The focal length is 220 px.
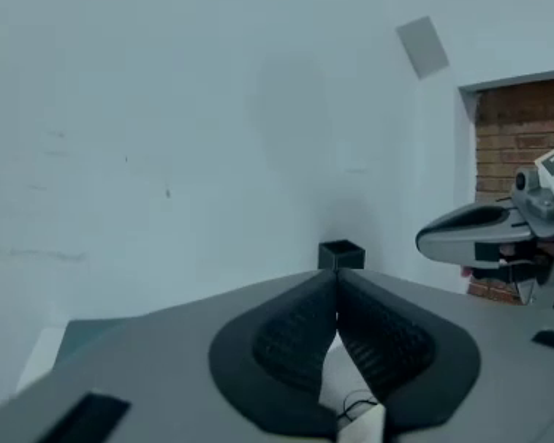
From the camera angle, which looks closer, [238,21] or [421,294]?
[421,294]

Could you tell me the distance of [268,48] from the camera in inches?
16.49

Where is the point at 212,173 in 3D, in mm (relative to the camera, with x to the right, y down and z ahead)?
(-134, -94, 454)

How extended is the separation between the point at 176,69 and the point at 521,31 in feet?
3.624

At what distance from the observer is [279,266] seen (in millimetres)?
580

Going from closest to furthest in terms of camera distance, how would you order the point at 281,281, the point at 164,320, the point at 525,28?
the point at 164,320
the point at 281,281
the point at 525,28

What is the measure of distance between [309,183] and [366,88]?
0.367 meters

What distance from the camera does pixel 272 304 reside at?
0.285 ft

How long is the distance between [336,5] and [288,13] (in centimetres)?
19.9

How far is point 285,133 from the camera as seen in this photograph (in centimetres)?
49.7

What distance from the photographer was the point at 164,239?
44.9 cm

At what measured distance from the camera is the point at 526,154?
489mm

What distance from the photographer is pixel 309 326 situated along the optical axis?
0.098 metres

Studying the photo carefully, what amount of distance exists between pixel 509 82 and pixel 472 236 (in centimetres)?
87.0

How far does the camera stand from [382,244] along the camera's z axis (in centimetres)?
74.1

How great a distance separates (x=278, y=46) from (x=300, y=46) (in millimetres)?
66

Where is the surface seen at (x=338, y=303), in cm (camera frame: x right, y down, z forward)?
(2.9, 4.3, 11.2)

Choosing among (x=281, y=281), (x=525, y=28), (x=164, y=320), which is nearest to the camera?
(x=164, y=320)

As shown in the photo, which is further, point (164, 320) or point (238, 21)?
point (238, 21)

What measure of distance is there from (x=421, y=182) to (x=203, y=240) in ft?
2.628

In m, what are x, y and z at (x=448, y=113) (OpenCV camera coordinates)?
(0.646, -0.391, 0.603)

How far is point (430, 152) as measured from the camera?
2.293ft

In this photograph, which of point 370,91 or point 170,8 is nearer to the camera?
point 170,8
